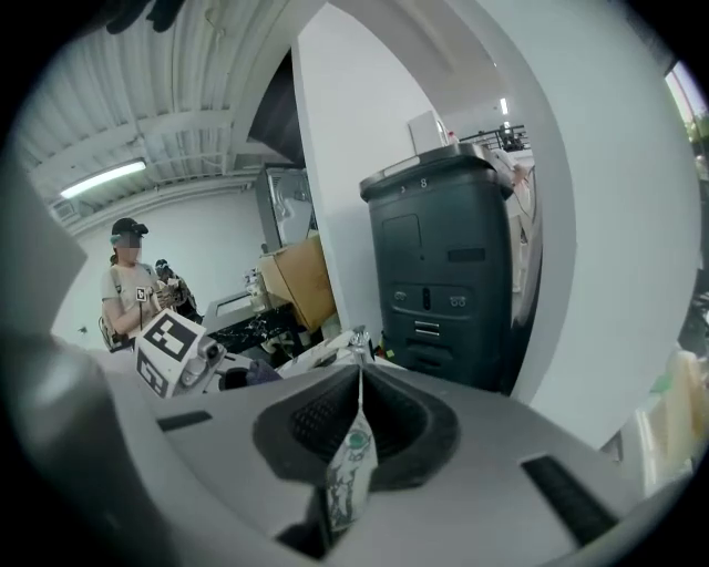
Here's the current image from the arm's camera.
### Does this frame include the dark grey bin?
yes

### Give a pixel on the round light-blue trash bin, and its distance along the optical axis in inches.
not in the image

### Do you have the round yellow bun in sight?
no

